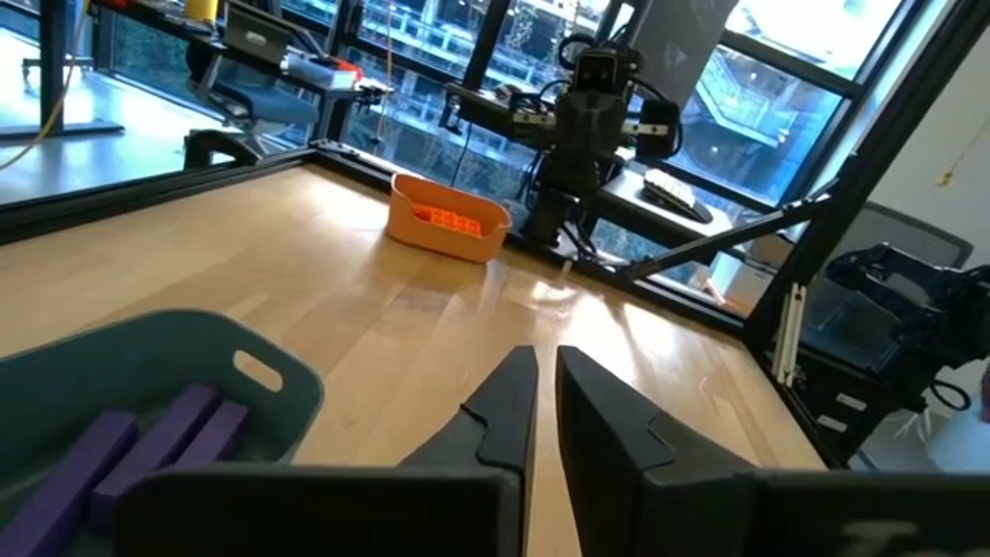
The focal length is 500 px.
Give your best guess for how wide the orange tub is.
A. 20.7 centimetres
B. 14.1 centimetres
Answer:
B
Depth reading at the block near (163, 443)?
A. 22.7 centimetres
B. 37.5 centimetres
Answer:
A
